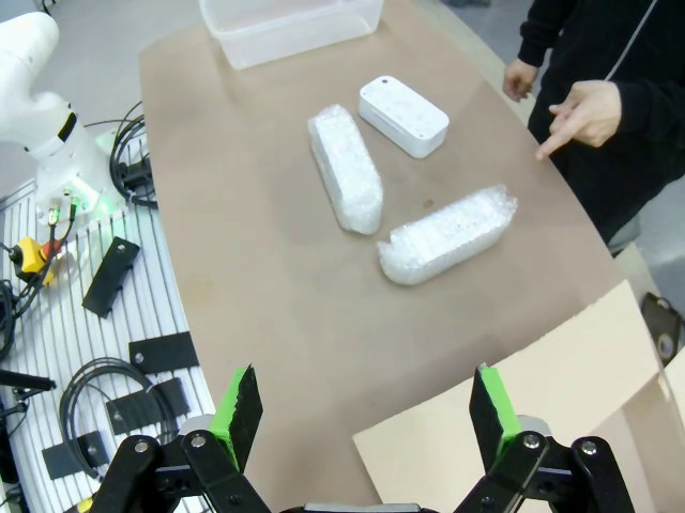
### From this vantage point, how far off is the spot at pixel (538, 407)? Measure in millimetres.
313

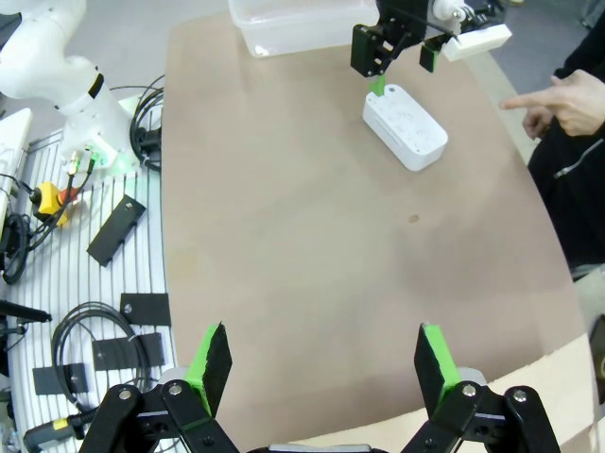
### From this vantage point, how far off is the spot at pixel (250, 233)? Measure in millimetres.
469

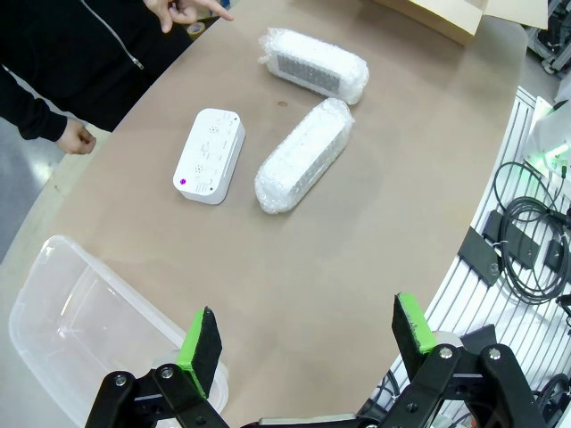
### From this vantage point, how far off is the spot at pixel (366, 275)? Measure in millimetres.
438

